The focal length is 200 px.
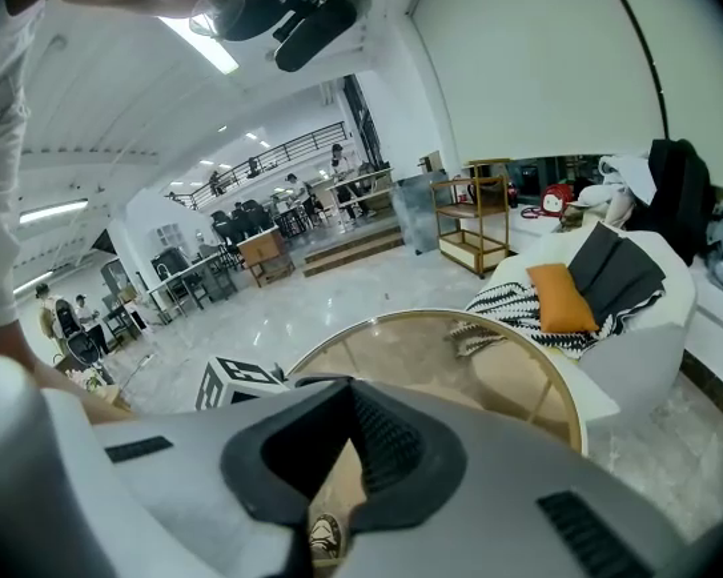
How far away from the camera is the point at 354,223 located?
351.8 cm

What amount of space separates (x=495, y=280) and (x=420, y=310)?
0.61m

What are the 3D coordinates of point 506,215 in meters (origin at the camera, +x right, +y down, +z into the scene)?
(0.979, -0.483, 1.136)

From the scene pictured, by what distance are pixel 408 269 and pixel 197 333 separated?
8.533 feet

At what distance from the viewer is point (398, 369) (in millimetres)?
520

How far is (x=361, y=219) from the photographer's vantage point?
3.60m

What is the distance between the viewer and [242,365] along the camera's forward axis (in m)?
0.18

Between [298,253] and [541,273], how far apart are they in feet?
9.80

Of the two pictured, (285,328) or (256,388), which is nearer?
(256,388)

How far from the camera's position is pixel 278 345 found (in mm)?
1393

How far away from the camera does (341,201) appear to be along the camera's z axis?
3182 mm

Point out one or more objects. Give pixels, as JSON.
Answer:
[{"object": "glass table", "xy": [462, 332]}, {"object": "white armchair", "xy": [649, 332]}]

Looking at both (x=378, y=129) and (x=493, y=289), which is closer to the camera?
(x=493, y=289)

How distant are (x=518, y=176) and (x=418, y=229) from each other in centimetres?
106.7

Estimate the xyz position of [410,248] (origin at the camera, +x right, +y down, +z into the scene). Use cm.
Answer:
(56.9, -46.3, 225.0)

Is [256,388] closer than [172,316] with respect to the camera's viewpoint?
Yes

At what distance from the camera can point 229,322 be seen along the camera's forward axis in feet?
6.71

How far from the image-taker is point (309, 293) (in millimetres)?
2069
